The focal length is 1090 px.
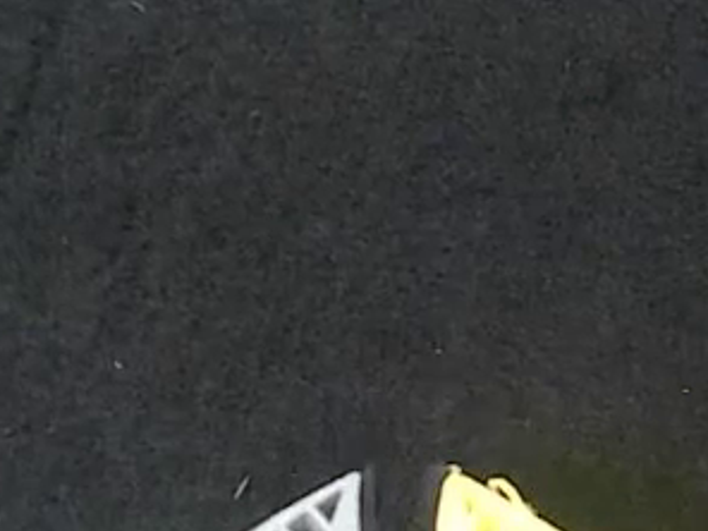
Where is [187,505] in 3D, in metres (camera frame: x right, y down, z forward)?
(-0.026, 0.038, 0.174)

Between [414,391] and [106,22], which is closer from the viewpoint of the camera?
[414,391]

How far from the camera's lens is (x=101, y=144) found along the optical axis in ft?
0.663

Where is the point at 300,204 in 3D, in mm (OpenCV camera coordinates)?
(-10, -11, 199)

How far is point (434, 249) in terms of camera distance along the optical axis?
0.644 feet

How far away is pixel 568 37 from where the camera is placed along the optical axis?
21.9 centimetres

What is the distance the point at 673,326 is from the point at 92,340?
0.101 meters

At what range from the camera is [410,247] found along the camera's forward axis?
196 mm

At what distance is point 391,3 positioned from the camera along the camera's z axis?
22.0 centimetres

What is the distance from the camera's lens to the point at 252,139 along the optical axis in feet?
0.670

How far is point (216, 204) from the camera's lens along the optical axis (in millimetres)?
198

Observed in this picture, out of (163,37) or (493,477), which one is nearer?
(493,477)

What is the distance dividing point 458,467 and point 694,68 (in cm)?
9.8

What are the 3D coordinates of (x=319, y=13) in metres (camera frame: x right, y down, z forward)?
(-0.007, -0.049, 0.218)

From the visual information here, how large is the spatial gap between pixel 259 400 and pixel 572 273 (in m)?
0.061

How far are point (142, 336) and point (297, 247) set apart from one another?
31mm

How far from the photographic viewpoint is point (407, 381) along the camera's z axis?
185mm

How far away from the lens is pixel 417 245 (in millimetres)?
197

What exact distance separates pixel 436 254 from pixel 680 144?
55mm

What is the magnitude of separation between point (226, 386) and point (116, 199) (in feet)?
0.132

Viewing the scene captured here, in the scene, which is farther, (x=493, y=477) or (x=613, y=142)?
(x=613, y=142)
